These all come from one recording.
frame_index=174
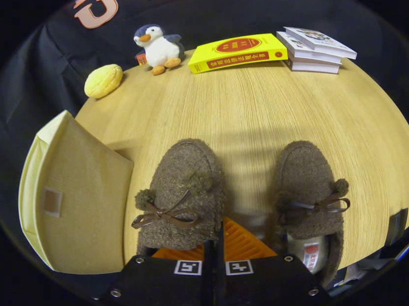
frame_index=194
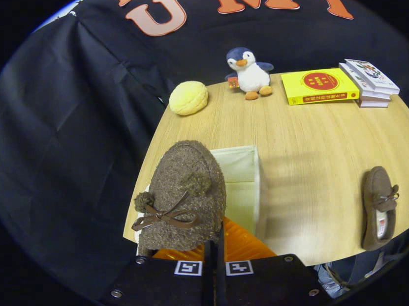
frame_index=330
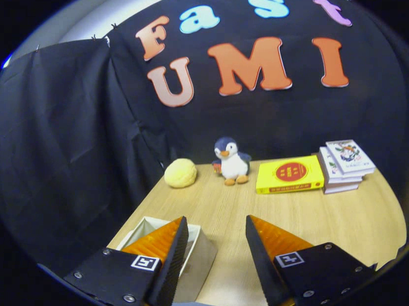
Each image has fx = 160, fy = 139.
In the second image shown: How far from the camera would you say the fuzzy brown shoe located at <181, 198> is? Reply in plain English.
I'd say 4.8in.

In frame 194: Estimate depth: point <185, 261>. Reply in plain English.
2.6in.

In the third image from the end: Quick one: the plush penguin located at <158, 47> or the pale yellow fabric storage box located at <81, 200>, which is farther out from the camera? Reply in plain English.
I think the plush penguin.

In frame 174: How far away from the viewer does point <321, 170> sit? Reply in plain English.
About 5.4in from the camera.

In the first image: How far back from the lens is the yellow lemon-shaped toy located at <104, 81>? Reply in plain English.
About 18.1in from the camera.

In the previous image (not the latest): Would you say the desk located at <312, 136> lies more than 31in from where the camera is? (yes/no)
no

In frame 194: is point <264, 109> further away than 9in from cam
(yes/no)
yes

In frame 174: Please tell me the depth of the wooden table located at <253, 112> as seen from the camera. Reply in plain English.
Depth: 11.5in.

